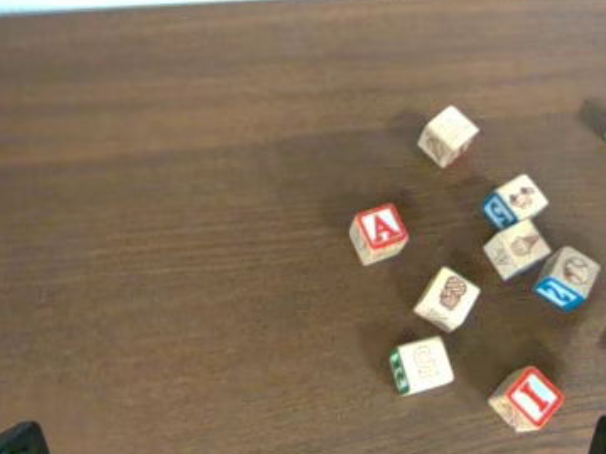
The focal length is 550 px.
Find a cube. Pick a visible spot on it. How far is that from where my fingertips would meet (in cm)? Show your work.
Where the fingertips would meet: at (318, 450), depth ~ 9.5 cm
Cube: at (568, 274), depth ~ 39.4 cm
Ahead = object depth - fingertip depth = 39.4 - 9.5 = 29.9 cm
Right of the fingertips ~ 17.7 cm
Down from the fingertips ~ -2.1 cm
Straight-line distance = sqrt(ahead**2 + right**2 + down**2) = sqrt(29.9**2 + 17.7**2 + (-2.1)**2) = 34.8 cm
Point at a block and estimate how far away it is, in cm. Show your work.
Position in the image: (444, 306)
Edges: (434, 322), (461, 277)
Size in pixels = sqrt((461 - 434)**2 + (322 - 277)**2) = 52 px
Physical size ~ 3.6 cm
Depth = focal length * physical size / size in pixels = 550 * 3.6 / 52 = 38.1 cm
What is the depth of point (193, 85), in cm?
45.7
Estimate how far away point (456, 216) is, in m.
0.437
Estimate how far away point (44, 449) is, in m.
0.095
